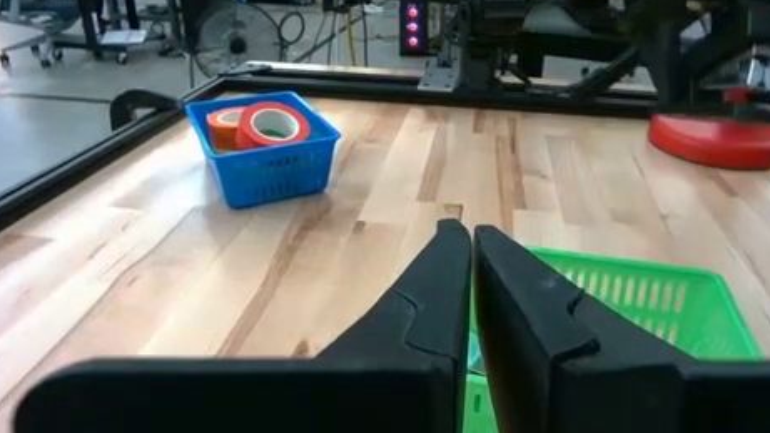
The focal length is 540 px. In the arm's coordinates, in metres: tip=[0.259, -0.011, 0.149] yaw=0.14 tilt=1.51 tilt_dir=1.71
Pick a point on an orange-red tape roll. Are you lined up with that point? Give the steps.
Orange-red tape roll: at (274, 124)
Where the gripper would land if lowered straight down: below the picture
Gap right in the picture ≈ -0.139 m
Gap up in the picture ≈ 0.356 m
Picture right, in the arm's axes = (cos(yaw), sin(yaw)) = (cos(0.14), sin(0.14)) = (0.990, 0.140)
Picture up, in the arm's axes = (-sin(yaw), cos(yaw)) = (-0.140, 0.990)
Move = gap right · picture right + gap up · picture up = -0.139 · (0.990, 0.140) + 0.356 · (-0.140, 0.990) = (-0.187, 0.333) m
New position = tip + move = (0.259, -0.011) + (-0.187, 0.333) = (0.072, 0.322) m
Distance to move = √((-0.187)² + 0.333²) = 0.382 m
Lined up (within 0.02 m)? 0.382 ≥ 0.02, so no
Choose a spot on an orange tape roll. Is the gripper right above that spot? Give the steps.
Orange tape roll: at (222, 121)
Where the gripper would land if lowered straight down: below the picture
Gap right in the picture ≈ -0.186 m
Gap up in the picture ≈ 0.359 m
Picture right, in the arm's axes = (cos(yaw), sin(yaw)) = (cos(0.14), sin(0.14)) = (0.990, 0.140)
Picture up, in the arm's axes = (-sin(yaw), cos(yaw)) = (-0.140, 0.990)
Move = gap right · picture right + gap up · picture up = -0.186 · (0.990, 0.140) + 0.359 · (-0.140, 0.990) = (-0.234, 0.329) m
New position = tip + move = (0.259, -0.011) + (-0.234, 0.329) = (0.025, 0.318) m
Distance to move = √((-0.234)² + 0.329²) = 0.404 m
Lined up (within 0.02 m)? 0.404 ≥ 0.02, so no
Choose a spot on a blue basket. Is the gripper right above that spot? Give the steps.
Blue basket: at (263, 174)
Where the gripper would land if lowered straight down: below the picture
Gap right in the picture ≈ -0.136 m
Gap up in the picture ≈ 0.302 m
Picture right, in the arm's axes = (cos(yaw), sin(yaw)) = (cos(0.14), sin(0.14)) = (0.990, 0.140)
Picture up, in the arm's axes = (-sin(yaw), cos(yaw)) = (-0.140, 0.990)
Move = gap right · picture right + gap up · picture up = -0.136 · (0.990, 0.140) + 0.302 · (-0.140, 0.990) = (-0.177, 0.280) m
New position = tip + move = (0.259, -0.011) + (-0.177, 0.280) = (0.082, 0.269) m
Distance to move = √((-0.177)² + 0.280²) = 0.331 m
Lined up (within 0.02 m)? 0.331 ≥ 0.02, so no
